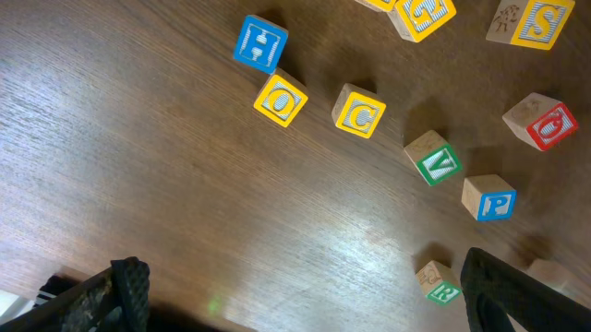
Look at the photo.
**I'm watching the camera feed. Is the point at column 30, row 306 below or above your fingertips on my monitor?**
below

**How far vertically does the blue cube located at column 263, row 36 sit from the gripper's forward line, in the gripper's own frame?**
up: 6 cm

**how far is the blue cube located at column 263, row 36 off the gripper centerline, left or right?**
left: 2 cm

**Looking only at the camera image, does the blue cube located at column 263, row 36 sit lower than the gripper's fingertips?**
no

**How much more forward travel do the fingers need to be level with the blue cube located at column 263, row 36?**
15 cm

